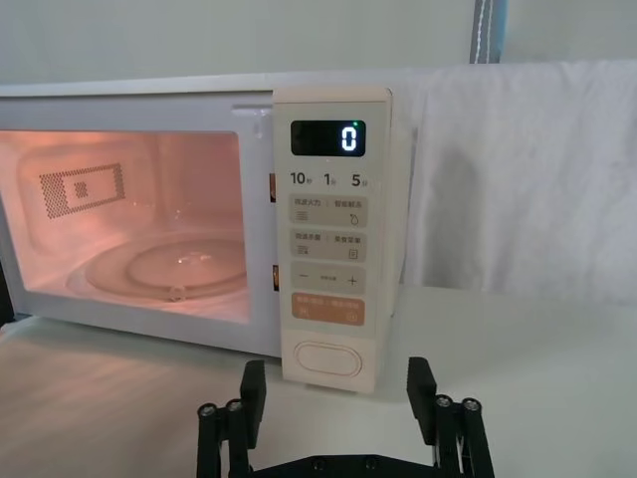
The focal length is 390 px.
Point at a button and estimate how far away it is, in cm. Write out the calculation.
Location: (319, 358)
Endpoints: (294, 354), (361, 363)
Size in pixels = √((361 - 294)² + (363 - 354)²) = 68 px
Real size ≈ 5.7 cm
Distance from the camera = focal length · real size / size in pixels = 390 · 5.7 / 68 = 32.7 cm
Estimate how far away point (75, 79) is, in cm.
94.6
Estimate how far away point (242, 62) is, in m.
0.828
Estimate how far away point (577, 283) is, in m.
0.588
